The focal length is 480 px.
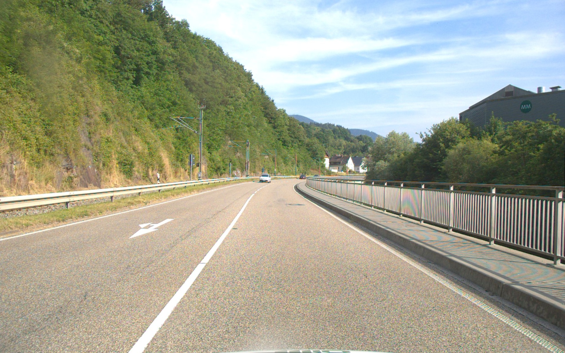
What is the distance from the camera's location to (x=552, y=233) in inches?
310

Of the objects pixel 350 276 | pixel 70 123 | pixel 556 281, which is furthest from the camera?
pixel 70 123

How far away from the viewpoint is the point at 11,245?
9.55m

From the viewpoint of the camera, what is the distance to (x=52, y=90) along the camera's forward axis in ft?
116

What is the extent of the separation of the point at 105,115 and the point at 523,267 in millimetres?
44365

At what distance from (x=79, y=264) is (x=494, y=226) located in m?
7.97

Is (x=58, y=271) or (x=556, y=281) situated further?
(x=58, y=271)

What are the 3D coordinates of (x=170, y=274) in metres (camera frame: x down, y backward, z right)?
(1.43, -7.05, -1.73)

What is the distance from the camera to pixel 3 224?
11.4m

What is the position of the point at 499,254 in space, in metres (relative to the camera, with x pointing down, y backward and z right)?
(1.37, -8.44, 3.78)

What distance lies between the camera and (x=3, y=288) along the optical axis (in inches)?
240

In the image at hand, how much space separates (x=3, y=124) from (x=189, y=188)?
12.3m

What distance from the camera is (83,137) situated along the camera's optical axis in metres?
39.8

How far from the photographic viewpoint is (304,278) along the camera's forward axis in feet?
23.0

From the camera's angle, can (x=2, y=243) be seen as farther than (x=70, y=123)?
No

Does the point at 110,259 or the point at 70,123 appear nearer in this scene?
the point at 110,259

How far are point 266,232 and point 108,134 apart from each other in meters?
37.7

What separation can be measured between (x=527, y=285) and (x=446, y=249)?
2848mm

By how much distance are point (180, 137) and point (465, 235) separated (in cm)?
7074

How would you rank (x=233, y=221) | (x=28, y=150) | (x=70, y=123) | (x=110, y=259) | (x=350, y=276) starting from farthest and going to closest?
(x=70, y=123)
(x=28, y=150)
(x=233, y=221)
(x=110, y=259)
(x=350, y=276)

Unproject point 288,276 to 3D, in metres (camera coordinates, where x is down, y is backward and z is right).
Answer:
(1.46, -7.07, 0.02)

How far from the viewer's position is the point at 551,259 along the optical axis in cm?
798

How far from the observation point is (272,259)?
861 cm
